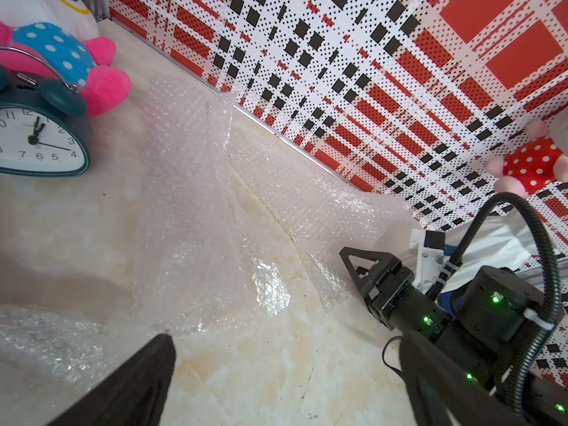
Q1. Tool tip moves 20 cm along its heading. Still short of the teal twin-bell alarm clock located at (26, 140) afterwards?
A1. No

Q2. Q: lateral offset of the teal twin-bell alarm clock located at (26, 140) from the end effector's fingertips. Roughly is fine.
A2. Close to 10 in to the left.

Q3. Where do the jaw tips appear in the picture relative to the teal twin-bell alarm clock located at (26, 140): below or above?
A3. The jaw tips appear below the teal twin-bell alarm clock located at (26, 140) in the picture.

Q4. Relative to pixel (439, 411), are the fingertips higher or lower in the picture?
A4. The fingertips are higher in the picture.

